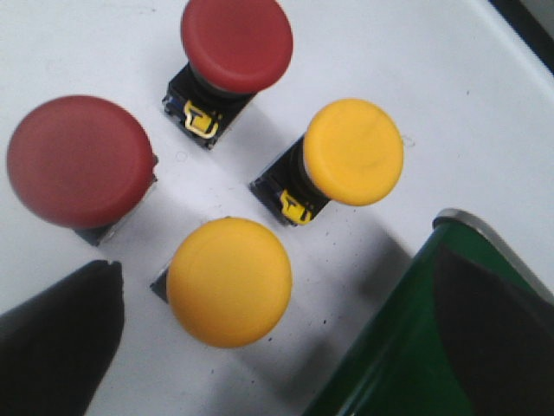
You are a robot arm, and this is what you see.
Q: If the image is rotated 180 degrees, which side of the yellow button seen at x=229, y=276 does the red button seen at x=81, y=164 end up on: left or right?
A: right
Q: To make space for a caption beside the red button seen at x=81, y=164, away from the yellow button seen at x=229, y=276, should the image be padded on the left or right edge?
A: left
